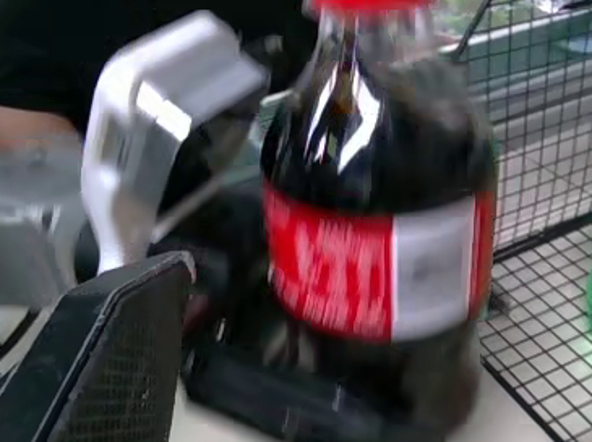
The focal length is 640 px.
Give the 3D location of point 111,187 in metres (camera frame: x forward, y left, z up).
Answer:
(0.167, 0.046, 0.008)

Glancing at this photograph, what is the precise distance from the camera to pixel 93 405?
67 mm

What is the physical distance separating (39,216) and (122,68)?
0.266 ft

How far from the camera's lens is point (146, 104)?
155 millimetres

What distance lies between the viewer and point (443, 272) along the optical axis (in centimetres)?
14.6

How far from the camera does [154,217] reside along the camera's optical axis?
177 millimetres

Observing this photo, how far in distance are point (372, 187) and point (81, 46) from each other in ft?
1.93

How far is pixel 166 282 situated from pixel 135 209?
0.08 meters

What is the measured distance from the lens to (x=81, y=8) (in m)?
0.64

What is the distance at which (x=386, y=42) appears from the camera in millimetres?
138

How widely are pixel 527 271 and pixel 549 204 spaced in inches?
2.74

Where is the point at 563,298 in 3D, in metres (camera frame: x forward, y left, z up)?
(0.347, -0.151, -0.044)

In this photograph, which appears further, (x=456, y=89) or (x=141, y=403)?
(x=456, y=89)

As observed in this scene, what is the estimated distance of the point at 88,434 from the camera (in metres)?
0.07

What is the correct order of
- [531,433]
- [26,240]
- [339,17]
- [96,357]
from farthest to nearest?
[531,433]
[26,240]
[339,17]
[96,357]

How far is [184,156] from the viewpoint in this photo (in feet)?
0.54

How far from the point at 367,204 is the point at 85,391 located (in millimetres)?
85

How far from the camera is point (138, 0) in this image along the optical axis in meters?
0.65

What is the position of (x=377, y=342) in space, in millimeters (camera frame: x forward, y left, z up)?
(152, -20, -29)

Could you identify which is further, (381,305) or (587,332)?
(587,332)

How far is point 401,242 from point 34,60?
1.981ft

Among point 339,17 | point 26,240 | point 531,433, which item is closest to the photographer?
point 339,17

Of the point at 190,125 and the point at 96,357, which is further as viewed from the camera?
the point at 190,125
